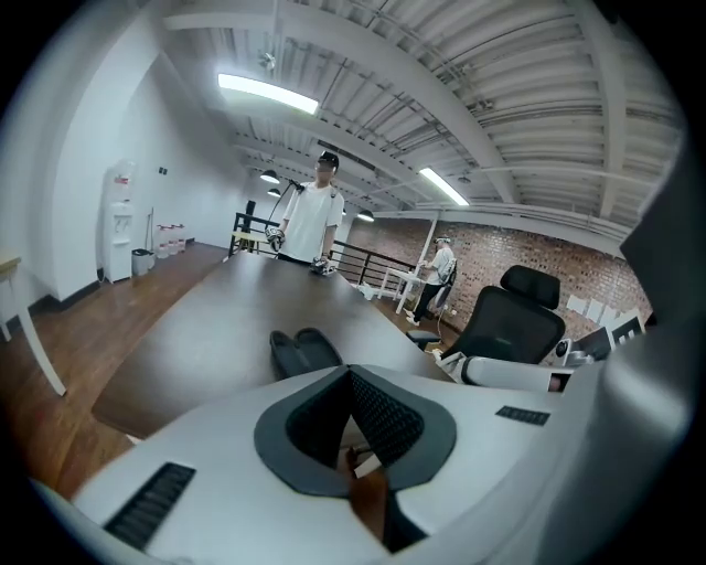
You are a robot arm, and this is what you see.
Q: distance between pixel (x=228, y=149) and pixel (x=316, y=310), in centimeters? about 505.6 centimeters
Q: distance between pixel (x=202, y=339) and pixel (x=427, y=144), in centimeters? about 337.3 centimeters
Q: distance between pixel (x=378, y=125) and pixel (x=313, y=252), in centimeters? about 248.6 centimeters
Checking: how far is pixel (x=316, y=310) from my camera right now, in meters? about 0.621 meters
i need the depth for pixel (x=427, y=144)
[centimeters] about 214.8 centimeters
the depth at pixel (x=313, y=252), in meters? about 1.307 meters
